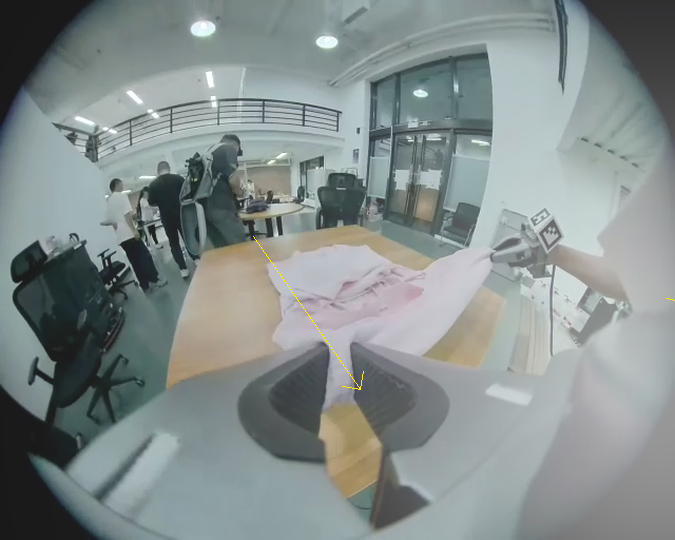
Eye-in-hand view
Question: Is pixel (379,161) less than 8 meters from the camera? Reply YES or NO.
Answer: YES

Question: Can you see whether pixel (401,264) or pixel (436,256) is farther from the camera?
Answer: pixel (436,256)

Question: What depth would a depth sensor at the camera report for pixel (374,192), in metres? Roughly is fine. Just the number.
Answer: 4.8

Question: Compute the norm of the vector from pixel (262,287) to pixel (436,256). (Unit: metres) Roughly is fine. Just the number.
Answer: 3.0

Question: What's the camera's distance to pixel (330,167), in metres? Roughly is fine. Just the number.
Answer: 5.7

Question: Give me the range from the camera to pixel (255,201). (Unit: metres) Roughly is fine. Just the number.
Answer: 1.8

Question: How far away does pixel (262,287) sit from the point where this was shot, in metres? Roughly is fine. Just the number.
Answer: 0.5

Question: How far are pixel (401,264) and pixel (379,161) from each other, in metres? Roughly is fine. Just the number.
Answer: 4.9

